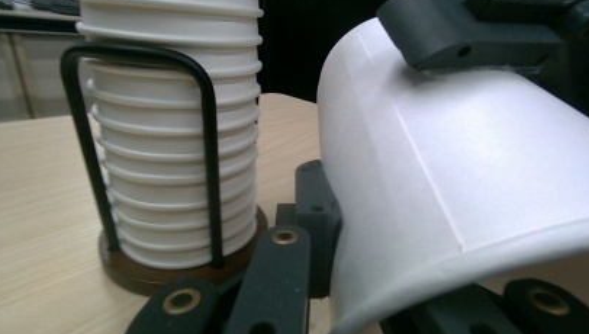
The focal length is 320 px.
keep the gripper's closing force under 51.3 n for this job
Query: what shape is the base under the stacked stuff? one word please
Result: round
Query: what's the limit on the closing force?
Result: the closing force should stay under 51.3 n.
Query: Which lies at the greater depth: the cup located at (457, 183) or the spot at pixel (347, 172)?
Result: the spot at pixel (347, 172)
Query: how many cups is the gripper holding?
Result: just one
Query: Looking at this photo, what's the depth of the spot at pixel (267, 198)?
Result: 28.3 centimeters
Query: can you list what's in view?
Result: paper cups, a cup holder, a table, gripper fingers
